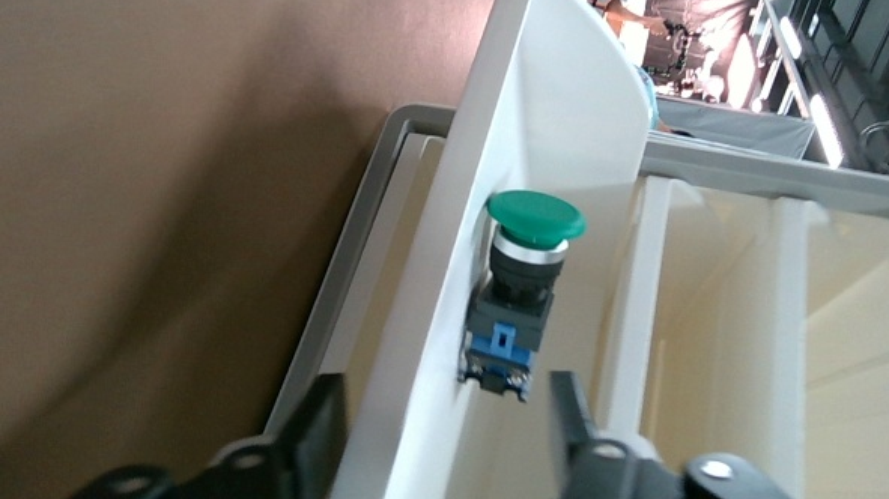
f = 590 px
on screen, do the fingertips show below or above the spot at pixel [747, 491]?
Above
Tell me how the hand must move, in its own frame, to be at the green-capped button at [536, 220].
Right 28 millimeters, up 45 millimeters and forward 42 millimeters
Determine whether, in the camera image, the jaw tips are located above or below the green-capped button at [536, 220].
Below
